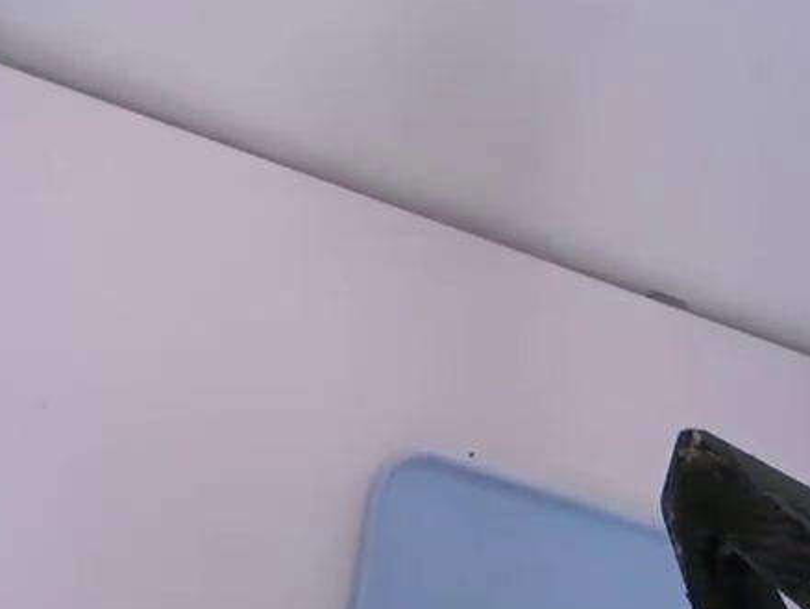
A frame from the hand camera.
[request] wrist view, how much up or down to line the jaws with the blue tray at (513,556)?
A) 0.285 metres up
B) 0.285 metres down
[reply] B
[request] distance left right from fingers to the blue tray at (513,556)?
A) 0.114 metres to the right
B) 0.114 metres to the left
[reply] A
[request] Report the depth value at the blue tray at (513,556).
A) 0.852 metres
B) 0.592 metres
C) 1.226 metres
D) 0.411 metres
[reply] D
